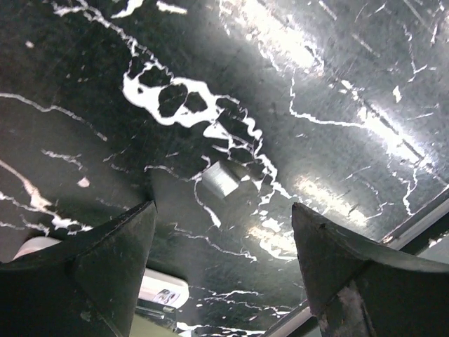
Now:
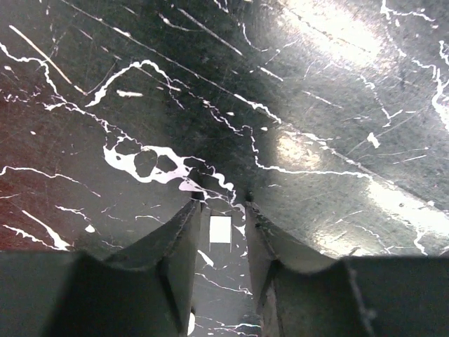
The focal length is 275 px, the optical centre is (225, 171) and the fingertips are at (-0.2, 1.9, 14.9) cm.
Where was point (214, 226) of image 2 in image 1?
[228, 179]
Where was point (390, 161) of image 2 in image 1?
[404, 117]
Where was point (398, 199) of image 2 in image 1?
[401, 156]
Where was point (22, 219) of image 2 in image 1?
out of view
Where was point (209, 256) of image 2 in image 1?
[218, 215]
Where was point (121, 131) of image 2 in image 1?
[151, 56]
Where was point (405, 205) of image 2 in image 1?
[405, 162]
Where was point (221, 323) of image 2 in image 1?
[213, 292]
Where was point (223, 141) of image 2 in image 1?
[263, 81]
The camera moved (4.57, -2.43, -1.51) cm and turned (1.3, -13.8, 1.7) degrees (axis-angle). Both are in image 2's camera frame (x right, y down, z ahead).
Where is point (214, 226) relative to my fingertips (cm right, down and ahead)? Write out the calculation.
Same point in image 1: (228, 179)
Lens distortion: small
Corrected for the turn = (228, 179) rotated by (-1.3, 13.8, -1.7) degrees = (296, 185)
Shift in x = 296 - 214 = 82 px
Pixels from centre = 296 - 225 = 71 px
Depth = (focal length * move right - pixels from centre * move ahead) / shift = (275 * 4.57 - 71 * (-1.51)) / 82 = (1256.75 - (-107.21)) / 82 = 1363.96 / 82 = 16.6 cm
Right of the camera = (x - centre x) * depth / focal length = (214 - 225) * 16.6 / 275 = -0.7 cm
Down from the camera = (y - centre y) * depth / focal length = (226 - 171) * 16.6 / 275 = 3.3 cm
From the fingertips = (right, down, depth) - fingertips = (-0.7, 3.3, 16.6) - (-0.2, 1.9, 14.9) = (-0.5, 1.4, 1.7) cm
Between the fingers? no
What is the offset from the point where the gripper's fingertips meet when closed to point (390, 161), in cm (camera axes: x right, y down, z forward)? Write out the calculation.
Same point in image 1: (404, 117)
Lens distortion: small
Corrected for the turn = (404, 117) rotated by (-1.3, 13.8, -1.7) degrees = (515, 105)
Shift in x = 515 - 390 = 125 px
Pixels from centre = 515 - 225 = 290 px
Depth = (focal length * move right - pixels from centre * move ahead) / shift = (275 * 4.57 - 290 * (-1.51)) / 125 = (1256.75 - (-437.9)) / 125 = 1694.65 / 125 = 13.6 cm
Right of the camera = (x - centre x) * depth / focal length = (390 - 225) * 13.6 / 275 = 8.2 cm
Down from the camera = (y - centre y) * depth / focal length = (161 - 171) * 13.6 / 275 = -0.5 cm
From the fingertips = (right, down, depth) - fingertips = (8.2, -0.5, 13.6) - (-0.2, 1.9, 14.9) = (8.4, -2.4, -1.3) cm
Between the fingers? no
